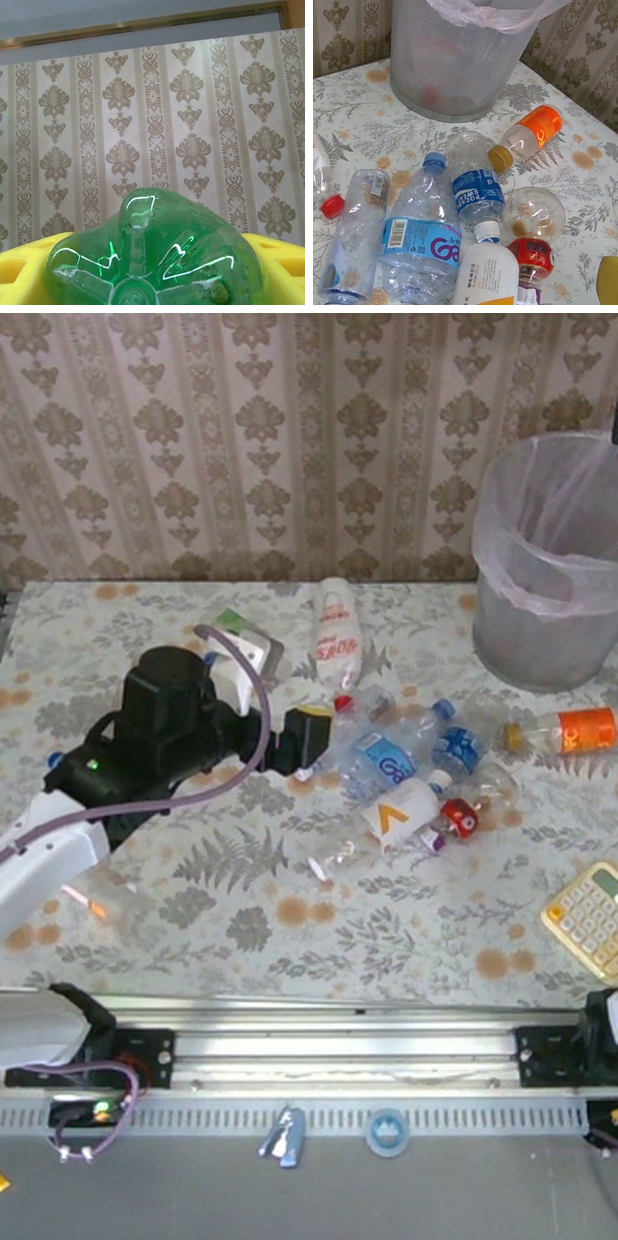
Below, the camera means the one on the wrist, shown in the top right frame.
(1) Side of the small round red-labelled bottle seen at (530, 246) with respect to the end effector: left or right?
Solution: The small round red-labelled bottle seen at (530, 246)? right.
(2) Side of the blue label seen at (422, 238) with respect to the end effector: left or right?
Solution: The blue label seen at (422, 238)? left.
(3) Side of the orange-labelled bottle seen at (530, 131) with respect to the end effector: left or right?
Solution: The orange-labelled bottle seen at (530, 131)? right.
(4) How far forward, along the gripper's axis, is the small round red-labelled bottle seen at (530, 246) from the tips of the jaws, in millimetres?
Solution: The small round red-labelled bottle seen at (530, 246) is 218 mm ahead.
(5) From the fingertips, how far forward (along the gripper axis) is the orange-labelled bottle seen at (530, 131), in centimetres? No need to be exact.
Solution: Close to 39 cm.
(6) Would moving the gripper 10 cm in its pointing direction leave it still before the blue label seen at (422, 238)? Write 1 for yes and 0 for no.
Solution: 1
